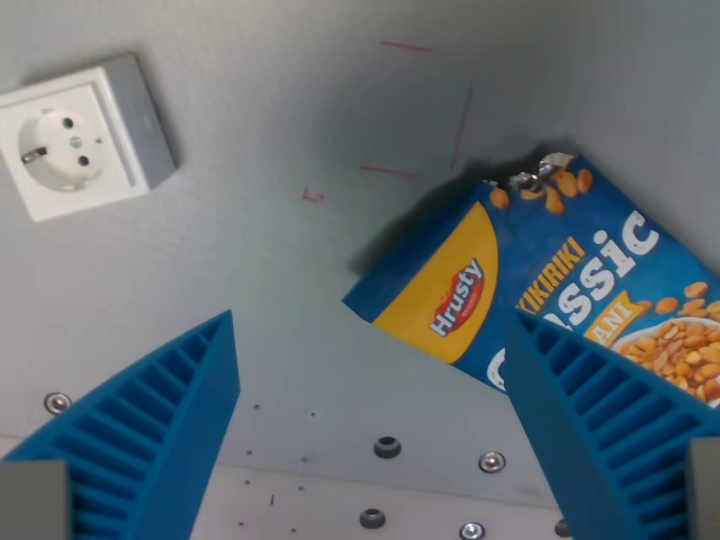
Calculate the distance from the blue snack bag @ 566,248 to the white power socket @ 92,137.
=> 24.0 cm
